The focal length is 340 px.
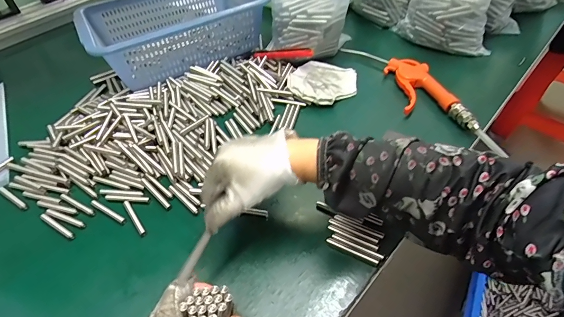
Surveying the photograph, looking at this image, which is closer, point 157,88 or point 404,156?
point 404,156

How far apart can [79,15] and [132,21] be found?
11.7 centimetres

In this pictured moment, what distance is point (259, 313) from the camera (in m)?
0.336

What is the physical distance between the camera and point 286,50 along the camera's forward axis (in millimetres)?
593

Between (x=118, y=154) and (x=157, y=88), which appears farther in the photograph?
(x=157, y=88)

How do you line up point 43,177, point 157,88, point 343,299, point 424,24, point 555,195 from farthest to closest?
1. point 424,24
2. point 157,88
3. point 43,177
4. point 343,299
5. point 555,195

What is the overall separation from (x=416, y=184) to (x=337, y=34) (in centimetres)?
41.4

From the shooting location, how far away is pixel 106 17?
0.657 m

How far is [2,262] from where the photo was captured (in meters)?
0.390

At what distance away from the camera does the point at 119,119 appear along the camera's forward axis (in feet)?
1.637

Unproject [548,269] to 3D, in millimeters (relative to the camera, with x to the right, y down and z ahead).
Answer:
(179, 75, 230)

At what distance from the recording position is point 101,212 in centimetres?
42.6

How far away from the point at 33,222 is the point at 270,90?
14.69 inches

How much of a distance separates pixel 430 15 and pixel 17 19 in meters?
0.891

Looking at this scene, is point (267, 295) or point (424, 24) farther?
point (424, 24)

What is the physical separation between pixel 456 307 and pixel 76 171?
96.5 cm

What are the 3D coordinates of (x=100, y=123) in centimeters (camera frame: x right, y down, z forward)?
(-26.7, -5.1, 50.2)

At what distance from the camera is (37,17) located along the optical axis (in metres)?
0.791

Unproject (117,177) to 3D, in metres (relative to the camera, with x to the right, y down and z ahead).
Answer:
(-0.222, 0.025, 0.460)

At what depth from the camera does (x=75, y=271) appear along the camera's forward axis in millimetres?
380

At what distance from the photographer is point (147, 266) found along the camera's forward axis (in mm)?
376

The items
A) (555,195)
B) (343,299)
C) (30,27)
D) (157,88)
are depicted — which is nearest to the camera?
(555,195)

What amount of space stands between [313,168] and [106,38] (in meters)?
0.571
